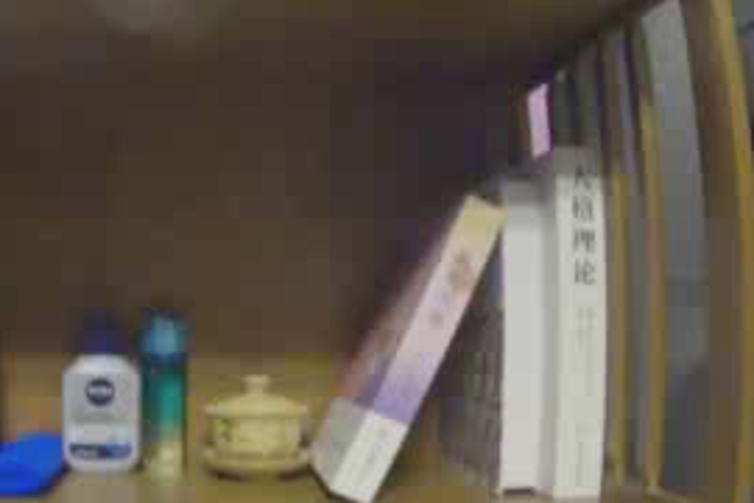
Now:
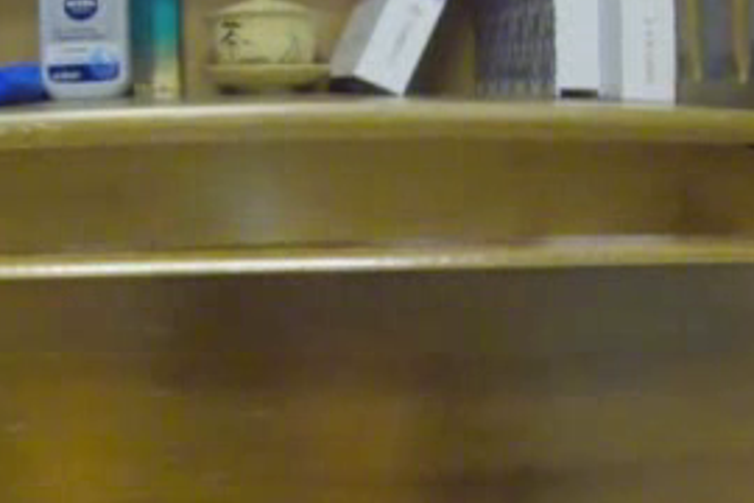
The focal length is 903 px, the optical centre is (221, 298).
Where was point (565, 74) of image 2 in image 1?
[509, 474]
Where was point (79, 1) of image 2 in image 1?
[98, 388]
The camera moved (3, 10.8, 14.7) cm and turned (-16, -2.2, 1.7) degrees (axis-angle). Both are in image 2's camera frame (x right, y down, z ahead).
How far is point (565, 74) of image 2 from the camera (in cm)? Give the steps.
In image 1: (509, 474)
Lens distortion: too large to triangulate
Depth by eye ≈ 50.4 cm
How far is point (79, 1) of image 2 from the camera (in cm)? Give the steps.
In image 1: (98, 388)
Lens distortion: too large to triangulate
Depth by eye ≈ 60.0 cm
